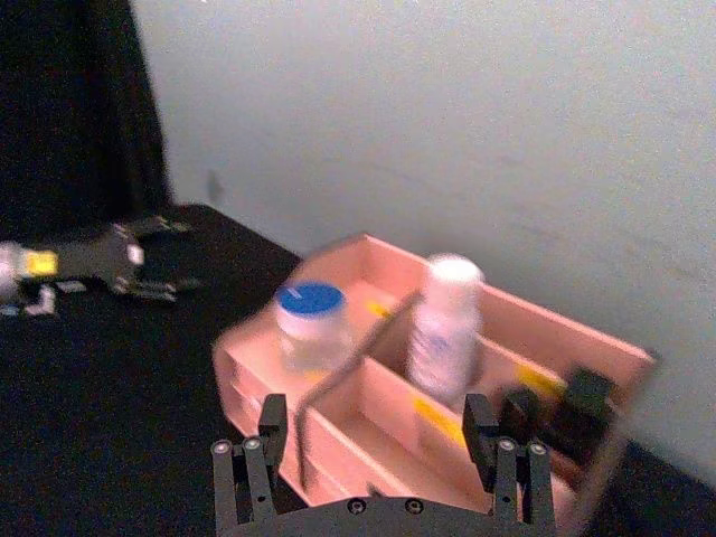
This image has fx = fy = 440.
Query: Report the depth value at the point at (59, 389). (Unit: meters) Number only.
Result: 0.448
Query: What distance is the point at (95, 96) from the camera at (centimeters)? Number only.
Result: 88.5
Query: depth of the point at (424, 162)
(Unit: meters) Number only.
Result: 0.483
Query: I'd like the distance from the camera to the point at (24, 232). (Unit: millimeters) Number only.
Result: 874
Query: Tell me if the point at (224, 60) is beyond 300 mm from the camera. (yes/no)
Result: yes
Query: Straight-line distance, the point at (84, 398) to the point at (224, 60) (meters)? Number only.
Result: 0.539
